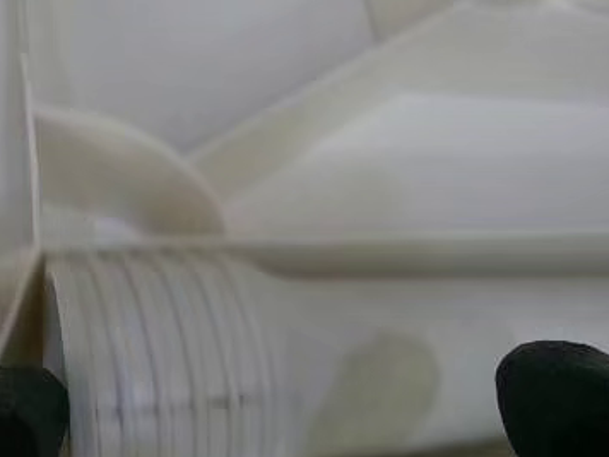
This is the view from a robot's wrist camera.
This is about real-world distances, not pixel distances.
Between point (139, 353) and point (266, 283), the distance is 2.7 centimeters.
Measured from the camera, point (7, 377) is 8.3 centimeters away.
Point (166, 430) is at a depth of 9.8 centimeters.
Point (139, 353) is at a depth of 10.0 centimeters.
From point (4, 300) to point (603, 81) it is 18.0 centimeters.
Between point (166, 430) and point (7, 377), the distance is 2.5 centimeters.
